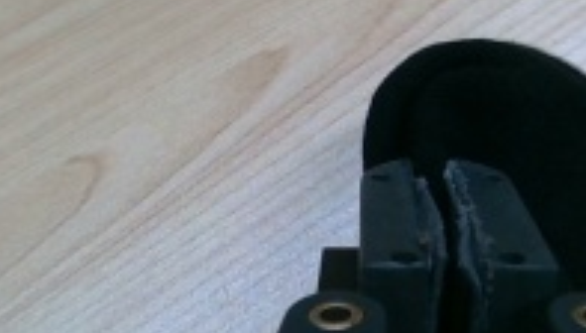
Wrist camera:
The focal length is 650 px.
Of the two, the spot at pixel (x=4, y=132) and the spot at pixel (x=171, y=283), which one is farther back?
spot at pixel (x=4, y=132)
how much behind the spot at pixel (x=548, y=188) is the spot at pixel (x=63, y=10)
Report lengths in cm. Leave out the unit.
5.5
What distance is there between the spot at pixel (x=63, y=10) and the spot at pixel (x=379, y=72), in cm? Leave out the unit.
8.6
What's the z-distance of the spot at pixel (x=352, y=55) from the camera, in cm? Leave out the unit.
15.7
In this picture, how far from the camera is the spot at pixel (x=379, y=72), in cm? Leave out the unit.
15.3
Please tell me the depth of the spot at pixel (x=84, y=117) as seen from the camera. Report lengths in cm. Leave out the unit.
15.9
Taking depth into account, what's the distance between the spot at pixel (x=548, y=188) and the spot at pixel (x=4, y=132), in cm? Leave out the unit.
12.5
